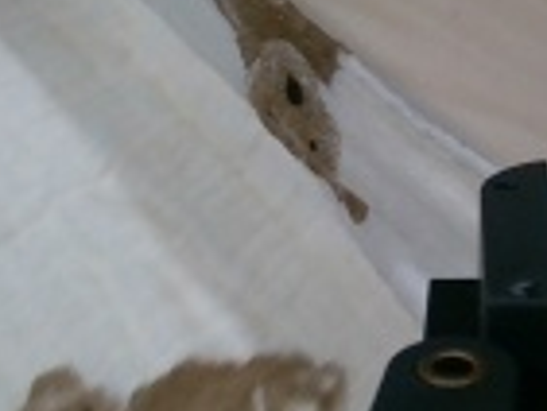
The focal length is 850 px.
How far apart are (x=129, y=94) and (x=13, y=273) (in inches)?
2.40

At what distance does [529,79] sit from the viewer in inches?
8.96

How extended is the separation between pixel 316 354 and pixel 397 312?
0.021 m

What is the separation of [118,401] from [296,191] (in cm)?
6.5

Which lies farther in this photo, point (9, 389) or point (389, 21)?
point (389, 21)

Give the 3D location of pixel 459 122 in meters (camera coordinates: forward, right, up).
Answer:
(0.225, 0.051, 0.023)

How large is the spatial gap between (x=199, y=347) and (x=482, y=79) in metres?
0.104

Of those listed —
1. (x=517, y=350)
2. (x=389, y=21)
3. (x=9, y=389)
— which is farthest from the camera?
(x=389, y=21)

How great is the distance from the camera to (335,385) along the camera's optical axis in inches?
7.56

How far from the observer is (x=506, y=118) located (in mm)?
222

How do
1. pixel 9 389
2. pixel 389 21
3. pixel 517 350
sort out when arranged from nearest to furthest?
pixel 517 350 < pixel 9 389 < pixel 389 21

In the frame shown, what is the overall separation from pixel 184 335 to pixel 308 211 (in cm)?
4.2

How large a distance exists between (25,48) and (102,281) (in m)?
0.096

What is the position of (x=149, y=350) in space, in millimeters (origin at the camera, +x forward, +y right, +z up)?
(210, -27, -34)

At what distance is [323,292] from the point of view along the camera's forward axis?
20.7 cm

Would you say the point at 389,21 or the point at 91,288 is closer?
the point at 91,288

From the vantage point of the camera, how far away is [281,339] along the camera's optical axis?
7.98 inches

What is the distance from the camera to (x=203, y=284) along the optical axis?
21.7 centimetres

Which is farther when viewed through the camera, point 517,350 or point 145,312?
point 145,312

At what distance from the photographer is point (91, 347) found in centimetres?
21.5

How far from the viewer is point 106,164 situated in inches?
9.76

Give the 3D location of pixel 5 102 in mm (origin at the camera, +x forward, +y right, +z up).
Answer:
(272, -76, 31)

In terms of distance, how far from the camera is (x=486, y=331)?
0.244ft
